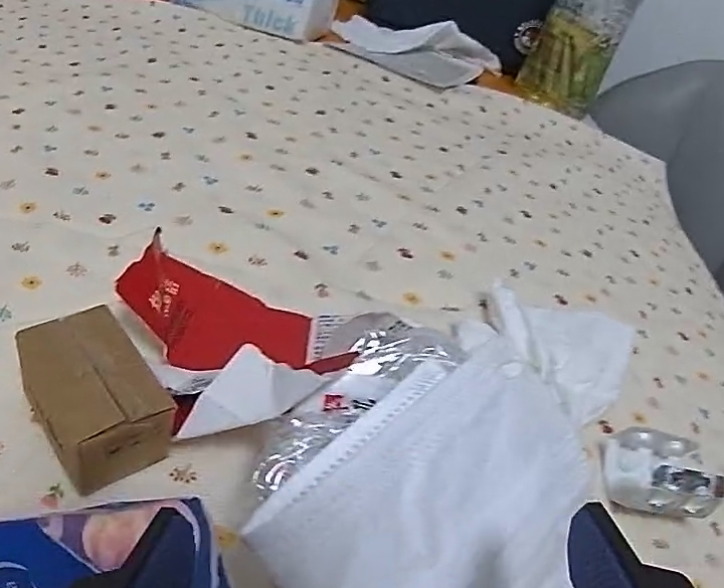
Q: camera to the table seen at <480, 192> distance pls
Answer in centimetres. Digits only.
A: 39
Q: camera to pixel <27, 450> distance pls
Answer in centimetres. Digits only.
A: 16
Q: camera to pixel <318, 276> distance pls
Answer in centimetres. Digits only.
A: 26
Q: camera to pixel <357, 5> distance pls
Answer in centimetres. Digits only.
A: 70
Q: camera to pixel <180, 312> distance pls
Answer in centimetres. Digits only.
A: 22
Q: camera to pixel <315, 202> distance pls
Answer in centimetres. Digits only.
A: 32
